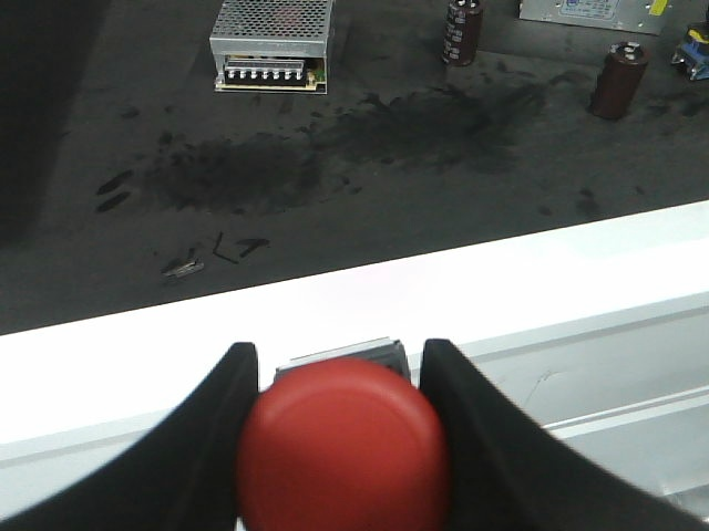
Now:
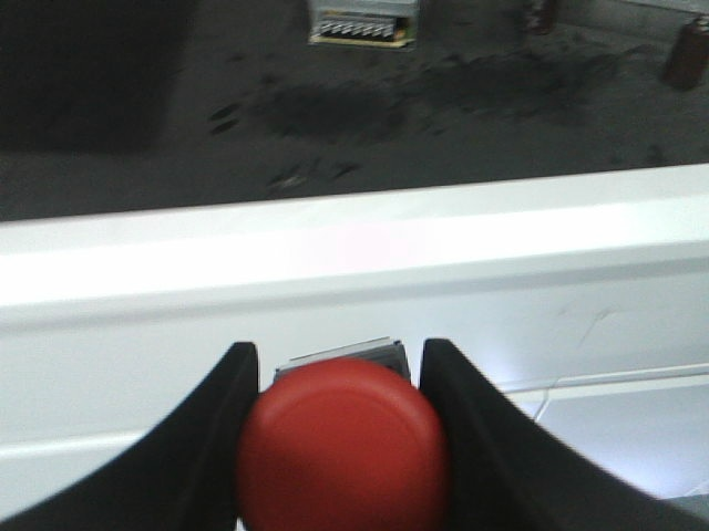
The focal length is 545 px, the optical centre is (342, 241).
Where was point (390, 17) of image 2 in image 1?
[300, 58]
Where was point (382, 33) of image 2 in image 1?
[293, 76]
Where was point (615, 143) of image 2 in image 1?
[545, 189]
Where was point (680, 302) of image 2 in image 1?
[627, 358]
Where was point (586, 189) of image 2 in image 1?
[514, 257]
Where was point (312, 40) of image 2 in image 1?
[216, 87]
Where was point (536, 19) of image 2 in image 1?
[456, 50]
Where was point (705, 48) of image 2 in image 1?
[632, 77]
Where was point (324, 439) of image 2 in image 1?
moved
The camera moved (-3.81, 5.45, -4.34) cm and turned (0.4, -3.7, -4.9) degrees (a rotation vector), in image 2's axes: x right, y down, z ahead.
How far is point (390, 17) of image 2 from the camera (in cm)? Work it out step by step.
Same point in image 1: (300, 58)
Lens distortion: small
Without the rotation = (300, 58) rotated by (-0.4, 3.7, 4.9) degrees = (351, 61)
Shift in y = 61 - 17 = 44 px
Pixels from centre = 61 - 241 = -180 px
Depth = (focal length · move down - pixels from centre · move ahead) / shift = (545 · 5.45 - (-180) · (-4.34)) / 44 = (2970.25 - 781.2) / 44 = 2189.05 / 44 = 49.8 cm
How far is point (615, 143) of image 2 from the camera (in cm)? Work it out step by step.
Same point in image 1: (545, 189)
Lens distortion: small
Without the rotation = (545, 189) rotated by (-0.4, 3.7, 4.9) degrees = (590, 211)
Shift in y = 211 - 143 = 68 px
Pixels from centre = 211 - 241 = -30 px
Depth = (focal length · move down - pixels from centre · move ahead) / shift = (545 · 5.45 - (-30) · (-4.34)) / 68 = (2970.25 - 130.2) / 68 = 2840.05 / 68 = 41.8 cm
